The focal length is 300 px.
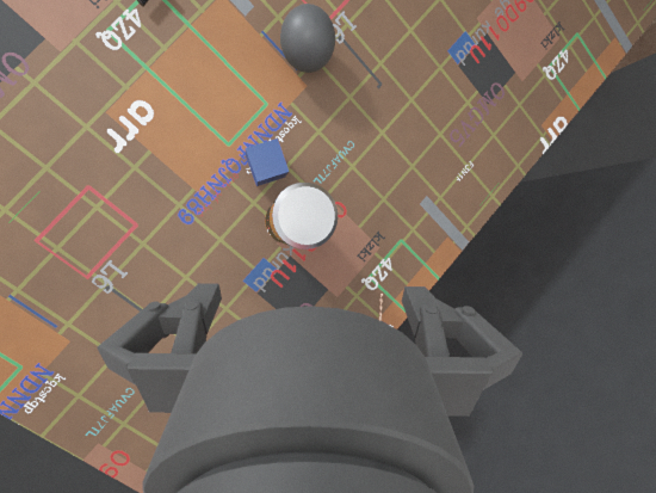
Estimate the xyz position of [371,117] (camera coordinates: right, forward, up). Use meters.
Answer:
(0.054, 0.387, 0.159)

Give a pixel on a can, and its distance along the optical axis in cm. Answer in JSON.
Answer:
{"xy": [302, 216], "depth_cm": 23.5}

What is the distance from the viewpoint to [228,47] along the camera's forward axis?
341mm

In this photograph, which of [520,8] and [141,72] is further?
[520,8]

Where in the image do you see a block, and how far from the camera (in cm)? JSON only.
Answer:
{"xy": [266, 161], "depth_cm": 32.1}

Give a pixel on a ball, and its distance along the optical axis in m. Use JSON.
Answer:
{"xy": [308, 38], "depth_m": 0.308}

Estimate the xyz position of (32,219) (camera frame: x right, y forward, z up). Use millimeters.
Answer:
(-306, 298, 27)

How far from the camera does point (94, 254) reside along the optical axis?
0.313m

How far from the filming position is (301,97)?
364 mm

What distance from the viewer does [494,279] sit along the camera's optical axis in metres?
0.783

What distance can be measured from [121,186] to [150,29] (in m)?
0.168

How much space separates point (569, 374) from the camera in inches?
19.67

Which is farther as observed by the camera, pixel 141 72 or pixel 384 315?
pixel 384 315

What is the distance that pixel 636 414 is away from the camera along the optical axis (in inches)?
16.02

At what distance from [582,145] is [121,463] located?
1827 mm

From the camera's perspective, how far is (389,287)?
404mm

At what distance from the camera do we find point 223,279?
0.349 metres

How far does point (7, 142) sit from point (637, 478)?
798 mm

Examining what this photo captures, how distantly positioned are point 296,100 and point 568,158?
4.806 feet
